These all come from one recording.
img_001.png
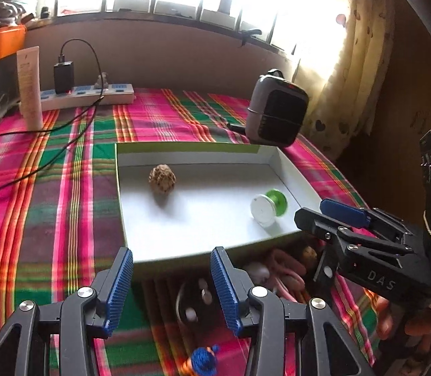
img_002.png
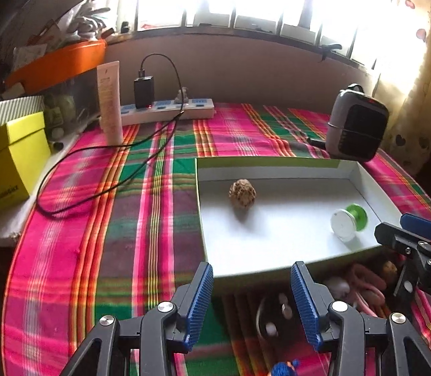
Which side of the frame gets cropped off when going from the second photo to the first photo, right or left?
Left.
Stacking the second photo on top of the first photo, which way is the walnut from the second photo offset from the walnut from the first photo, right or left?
Right.
